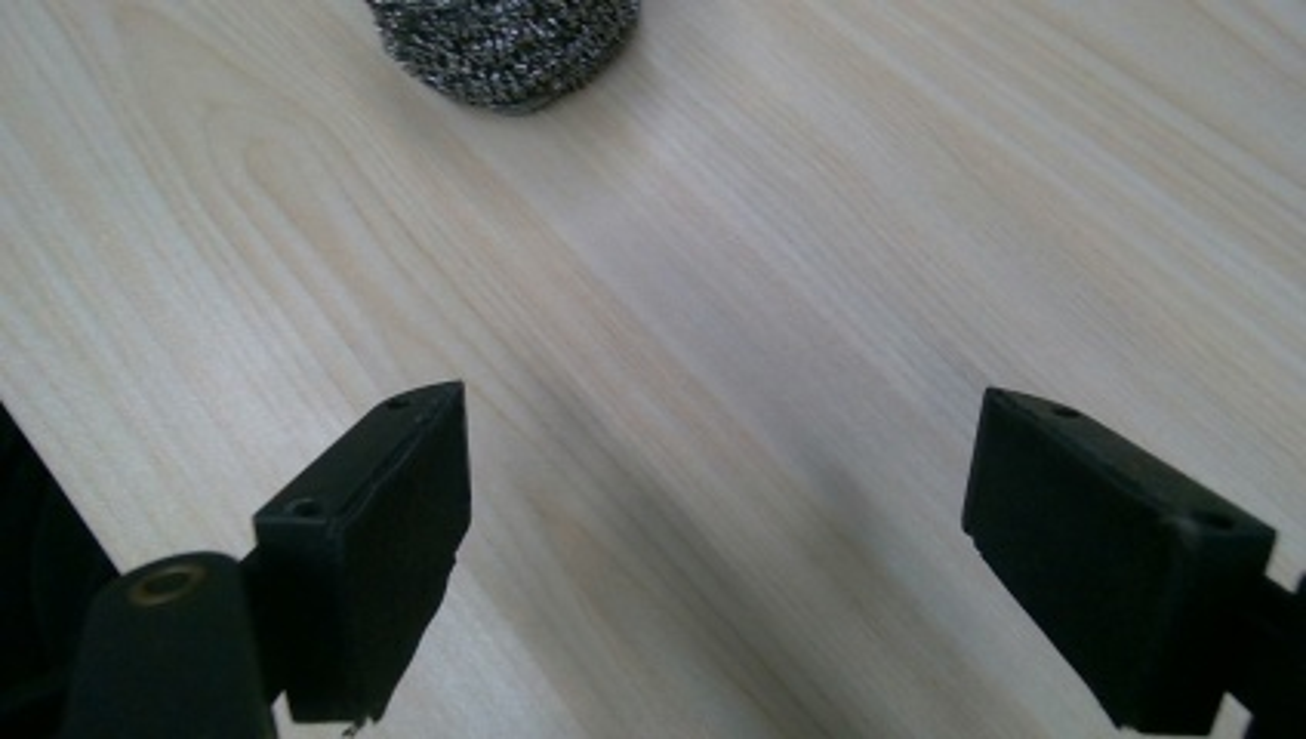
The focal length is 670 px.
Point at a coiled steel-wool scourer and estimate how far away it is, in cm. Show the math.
Location: (506, 53)
Endpoints: (392, 56), (614, 56)
Apparent size = 614 − 392 = 222 px
Real size ≈ 4.6 cm
Depth = focal length × real size / apparent size = 670 × 4.6 / 222 = 13.9 cm
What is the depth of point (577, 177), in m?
0.145
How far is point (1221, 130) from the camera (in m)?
0.143
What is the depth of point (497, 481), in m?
0.130
